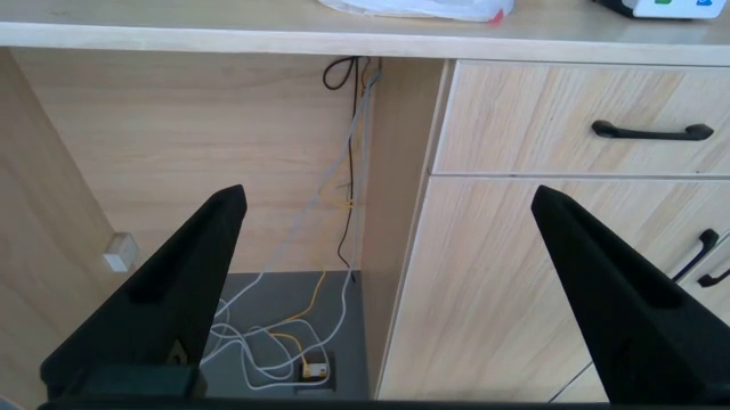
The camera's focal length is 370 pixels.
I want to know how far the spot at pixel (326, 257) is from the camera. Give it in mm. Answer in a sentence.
In camera coordinates, the spot at pixel (326, 257) has a depth of 1211 millimetres.

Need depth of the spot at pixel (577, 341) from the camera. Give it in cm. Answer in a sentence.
In camera coordinates, the spot at pixel (577, 341) has a depth of 71.7 centimetres.

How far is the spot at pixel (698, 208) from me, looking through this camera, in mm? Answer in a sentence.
The camera is separated from the spot at pixel (698, 208) by 487 millimetres.

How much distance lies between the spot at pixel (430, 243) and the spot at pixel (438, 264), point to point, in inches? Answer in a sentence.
distance from the spot at pixel (430, 243) to the spot at pixel (438, 264) is roughly 1.9 inches

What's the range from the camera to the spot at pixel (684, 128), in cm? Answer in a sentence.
In this image, the depth of the spot at pixel (684, 128) is roughly 40.0 centimetres.

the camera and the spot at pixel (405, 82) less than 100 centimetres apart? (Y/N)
Y.

